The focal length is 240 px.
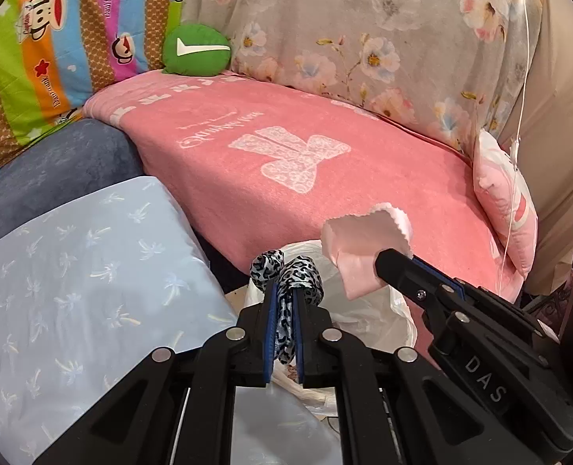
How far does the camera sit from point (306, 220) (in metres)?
0.40

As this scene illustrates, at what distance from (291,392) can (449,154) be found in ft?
2.97

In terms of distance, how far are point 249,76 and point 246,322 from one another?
3.990ft

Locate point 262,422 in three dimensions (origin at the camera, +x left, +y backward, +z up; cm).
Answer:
(2.6, -20.9, -21.4)

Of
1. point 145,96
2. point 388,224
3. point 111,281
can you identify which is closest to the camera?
point 388,224

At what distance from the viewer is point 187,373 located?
0.216ft

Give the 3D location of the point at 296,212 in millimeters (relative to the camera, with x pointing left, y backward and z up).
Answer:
(-17, -406, 33)

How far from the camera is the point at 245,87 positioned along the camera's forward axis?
0.80m

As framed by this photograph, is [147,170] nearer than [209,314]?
No

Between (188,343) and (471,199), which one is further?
(471,199)

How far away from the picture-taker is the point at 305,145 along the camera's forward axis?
549 millimetres

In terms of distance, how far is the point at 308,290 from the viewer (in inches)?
4.63

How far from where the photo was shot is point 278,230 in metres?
0.44

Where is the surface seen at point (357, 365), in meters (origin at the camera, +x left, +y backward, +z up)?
(-0.021, -0.063, -0.040)

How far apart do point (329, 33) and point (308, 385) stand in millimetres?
1007

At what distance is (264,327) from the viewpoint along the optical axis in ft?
0.28

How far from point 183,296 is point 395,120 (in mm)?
913

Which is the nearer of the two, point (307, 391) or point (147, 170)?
point (307, 391)

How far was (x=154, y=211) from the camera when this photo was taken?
391 millimetres

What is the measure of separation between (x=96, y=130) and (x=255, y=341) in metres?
0.90

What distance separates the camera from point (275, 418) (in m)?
0.21

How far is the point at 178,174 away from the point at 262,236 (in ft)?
0.84

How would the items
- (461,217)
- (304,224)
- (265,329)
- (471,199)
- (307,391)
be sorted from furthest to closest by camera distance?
(471,199)
(461,217)
(304,224)
(307,391)
(265,329)
